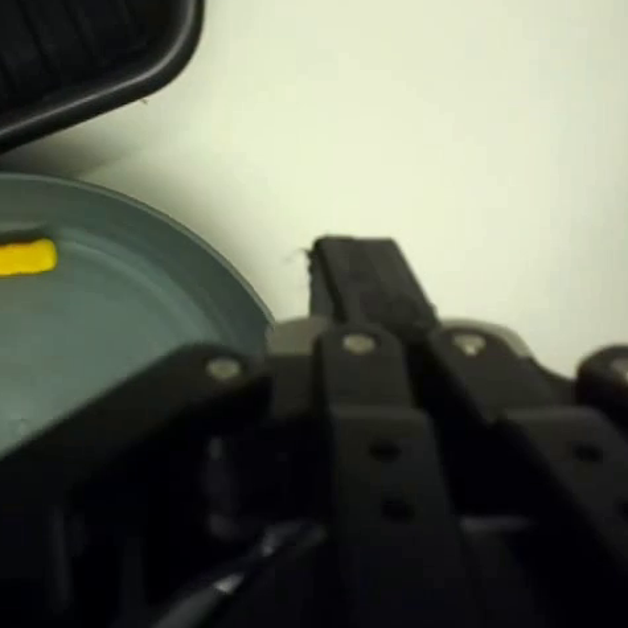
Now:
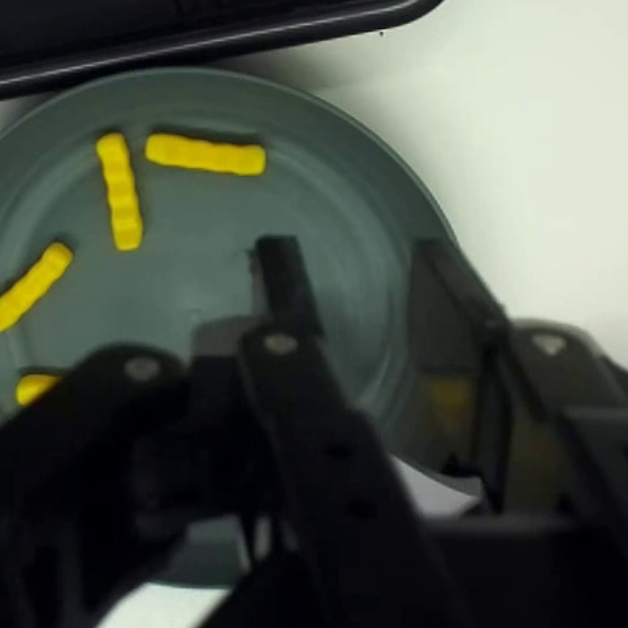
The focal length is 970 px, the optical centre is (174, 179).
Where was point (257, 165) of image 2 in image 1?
[48, 261]
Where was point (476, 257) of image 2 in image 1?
[292, 303]
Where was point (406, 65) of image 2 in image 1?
[170, 129]
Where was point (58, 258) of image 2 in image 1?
out of view
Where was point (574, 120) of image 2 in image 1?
[353, 150]
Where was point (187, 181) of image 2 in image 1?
out of view
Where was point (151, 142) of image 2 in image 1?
out of view
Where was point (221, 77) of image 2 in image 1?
out of view
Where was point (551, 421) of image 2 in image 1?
on the gripper
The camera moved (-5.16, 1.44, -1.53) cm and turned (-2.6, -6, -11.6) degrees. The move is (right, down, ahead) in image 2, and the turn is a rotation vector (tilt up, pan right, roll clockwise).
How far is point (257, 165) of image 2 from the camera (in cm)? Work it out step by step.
In image 1: (48, 261)
Lens distortion: small
With the camera's turn undone = (48, 261) rotated by (2.6, 6, 11.6) degrees = (140, 200)
Shift in x = 140 - 257 = -117 px
Pixels from centre = 140 - 174 = -34 px
Depth = (focal length * move right - pixels from centre * move ahead) / shift = (970 * (-5.16) - (-34) * (-1.53)) / (-117) = (-5005.2 - 52.02) / (-117) = -5057.22 / (-117) = 43.2 cm
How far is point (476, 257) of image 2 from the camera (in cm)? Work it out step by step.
In image 1: (292, 303)
Lens distortion: small
With the camera's turn undone = (292, 303) rotated by (2.6, 6, 11.6) degrees = (372, 292)
Shift in x = 372 - 476 = -104 px
Pixels from centre = 372 - 174 = 198 px
Depth = (focal length * move right - pixels from centre * move ahead) / shift = (970 * (-5.16) - 198 * (-1.53)) / (-104) = (-5005.2 - (-302.94)) / (-104) = -4702.26 / (-104) = 45.2 cm
